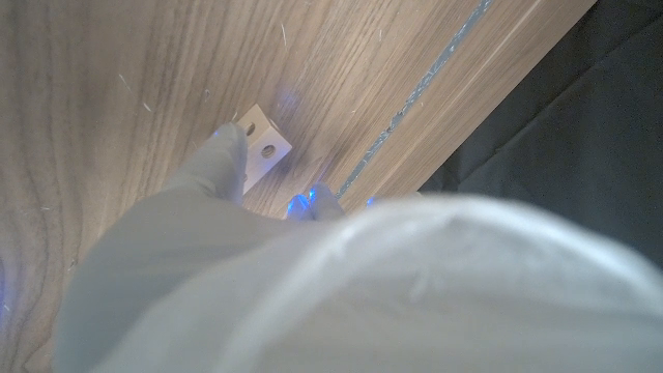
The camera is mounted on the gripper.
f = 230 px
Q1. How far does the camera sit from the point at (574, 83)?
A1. 38.6 centimeters

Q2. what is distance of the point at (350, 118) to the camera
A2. 24.3 centimeters

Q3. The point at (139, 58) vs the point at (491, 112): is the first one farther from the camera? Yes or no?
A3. no

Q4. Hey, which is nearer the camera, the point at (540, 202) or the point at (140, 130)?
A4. the point at (140, 130)

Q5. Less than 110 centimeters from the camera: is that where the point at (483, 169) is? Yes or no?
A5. yes

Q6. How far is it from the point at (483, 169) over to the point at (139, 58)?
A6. 52.7 centimeters

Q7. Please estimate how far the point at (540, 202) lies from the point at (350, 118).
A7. 38.8 centimeters

